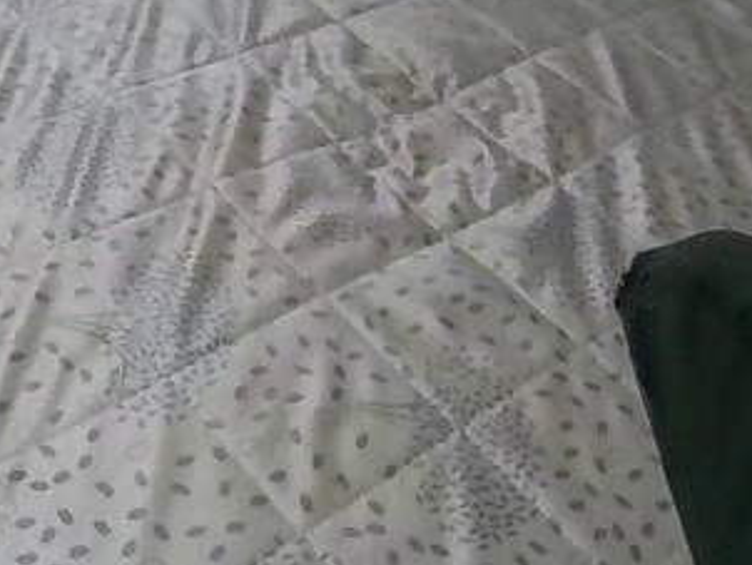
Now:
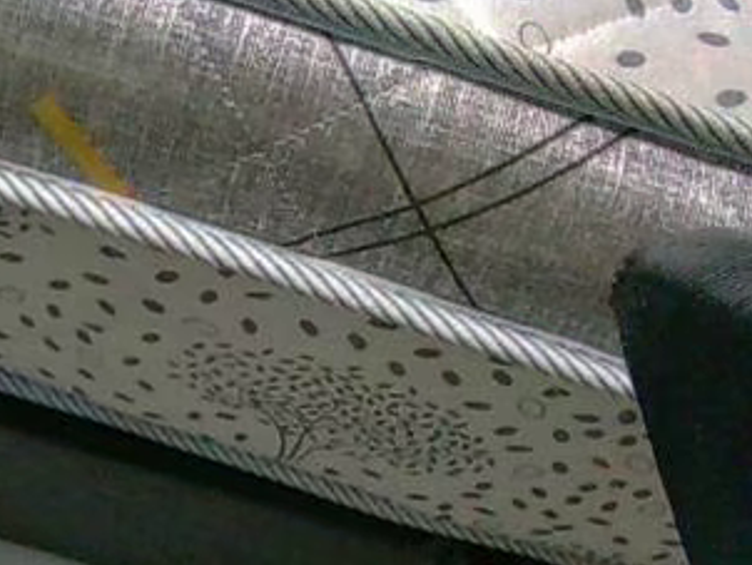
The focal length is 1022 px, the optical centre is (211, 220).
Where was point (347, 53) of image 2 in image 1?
out of view
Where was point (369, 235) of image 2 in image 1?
out of view
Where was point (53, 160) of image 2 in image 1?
out of view
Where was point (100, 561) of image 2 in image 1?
out of view
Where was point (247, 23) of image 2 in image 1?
out of view
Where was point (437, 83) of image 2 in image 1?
out of view
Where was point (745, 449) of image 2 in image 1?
on the gripper
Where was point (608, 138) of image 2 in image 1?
out of view
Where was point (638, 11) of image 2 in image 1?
out of view
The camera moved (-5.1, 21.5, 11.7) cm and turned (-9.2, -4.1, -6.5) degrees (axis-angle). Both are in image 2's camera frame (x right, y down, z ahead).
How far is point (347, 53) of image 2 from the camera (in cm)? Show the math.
Same point in image 1: out of view, so can't triangulate
Depth by eye: about 24.9 cm
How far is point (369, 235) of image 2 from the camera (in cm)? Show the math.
Same point in image 1: out of view, so can't triangulate
Depth by eye: about 26.4 cm
